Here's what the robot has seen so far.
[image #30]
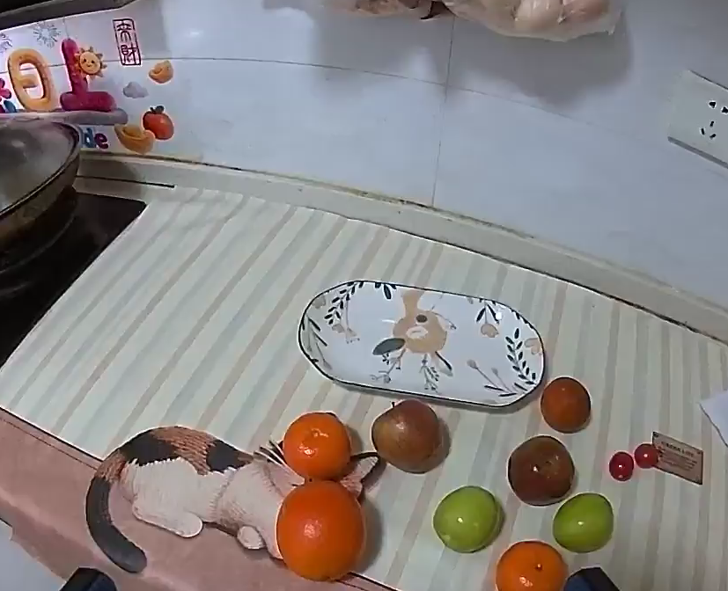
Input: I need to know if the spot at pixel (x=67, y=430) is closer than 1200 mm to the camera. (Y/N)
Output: Y
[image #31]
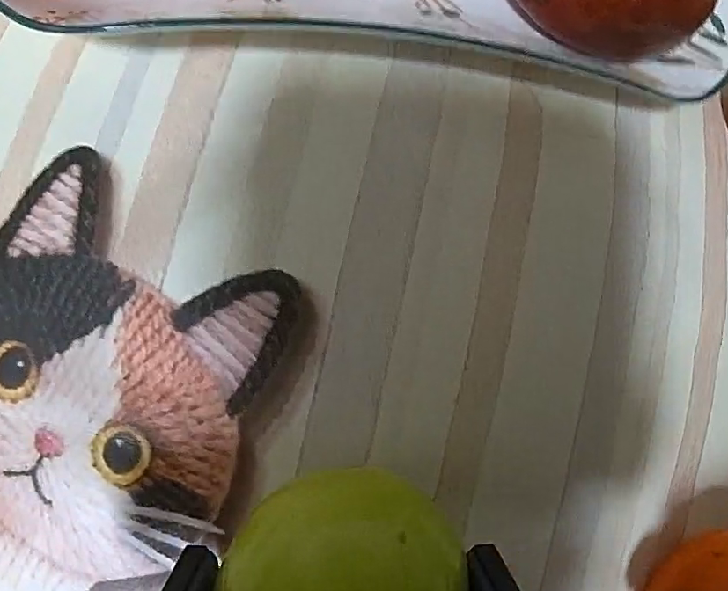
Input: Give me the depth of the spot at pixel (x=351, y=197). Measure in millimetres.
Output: 144
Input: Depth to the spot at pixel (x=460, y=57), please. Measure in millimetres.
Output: 157
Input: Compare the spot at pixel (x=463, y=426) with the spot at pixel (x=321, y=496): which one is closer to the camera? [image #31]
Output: spot at pixel (x=321, y=496)
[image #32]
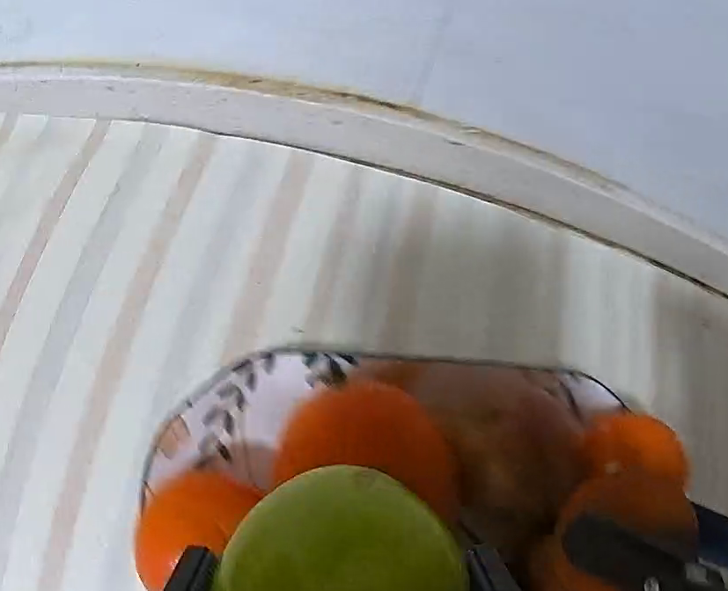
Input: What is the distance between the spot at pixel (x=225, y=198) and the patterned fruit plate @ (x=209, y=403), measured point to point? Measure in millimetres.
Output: 137
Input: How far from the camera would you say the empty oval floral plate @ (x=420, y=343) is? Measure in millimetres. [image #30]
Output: 615
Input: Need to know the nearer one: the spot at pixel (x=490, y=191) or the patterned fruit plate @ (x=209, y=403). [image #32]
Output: patterned fruit plate @ (x=209, y=403)
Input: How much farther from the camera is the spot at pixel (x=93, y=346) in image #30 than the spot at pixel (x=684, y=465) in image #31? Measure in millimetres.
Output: 454
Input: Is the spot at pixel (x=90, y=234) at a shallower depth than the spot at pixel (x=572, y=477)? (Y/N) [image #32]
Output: N
